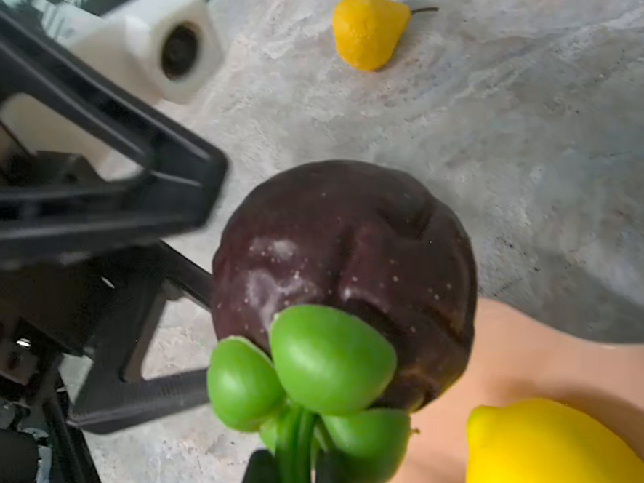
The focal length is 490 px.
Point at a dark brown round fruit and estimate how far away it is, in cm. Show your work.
Position in the image: (340, 235)
Endpoints: (229, 220), (473, 324)
Size in the image = √((473 − 229)² + (324 − 220)²) = 265 px
Real size ≈ 5.5 cm
Depth = focal length × real size / size in the image = 490 × 5.5 / 265 = 10.2 cm
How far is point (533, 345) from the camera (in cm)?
20.8
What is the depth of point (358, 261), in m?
0.09
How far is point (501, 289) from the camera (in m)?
0.28
